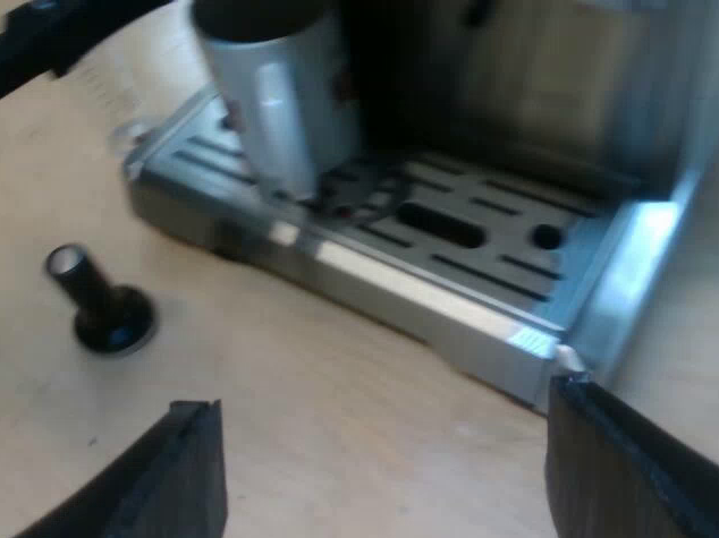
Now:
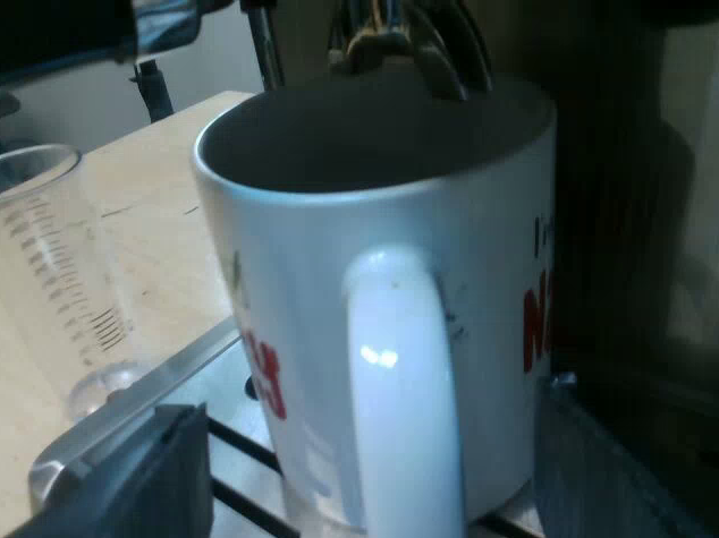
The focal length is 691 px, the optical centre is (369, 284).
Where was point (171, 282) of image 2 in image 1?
[155, 57]
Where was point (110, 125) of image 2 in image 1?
out of view
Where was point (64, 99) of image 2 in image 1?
out of view
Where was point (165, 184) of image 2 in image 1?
out of view
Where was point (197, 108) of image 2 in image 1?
out of view
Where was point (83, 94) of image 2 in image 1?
out of view
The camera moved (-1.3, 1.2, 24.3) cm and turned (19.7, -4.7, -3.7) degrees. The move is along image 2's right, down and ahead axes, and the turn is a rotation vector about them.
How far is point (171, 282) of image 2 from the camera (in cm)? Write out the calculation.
In image 1: (155, 57)
Lens distortion: small
Without the rotation = (155, 57) rotated by (-19.7, 4.7, 3.7) degrees = (232, 294)
Shift in x = 232 - 171 = 61 px
Pixels from centre = 232 - 369 = -137 px
Depth = (focal length · move right - pixels from centre · move ahead) / shift = (691 · (-1.3) - (-137) · 24.3) / 61 = (-898.3 - (-3329.1)) / 61 = 2430.8 / 61 = 39.8 cm
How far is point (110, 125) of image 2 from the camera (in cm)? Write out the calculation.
In image 1: out of view, so can't triangulate
Depth ≈ 108.5 cm
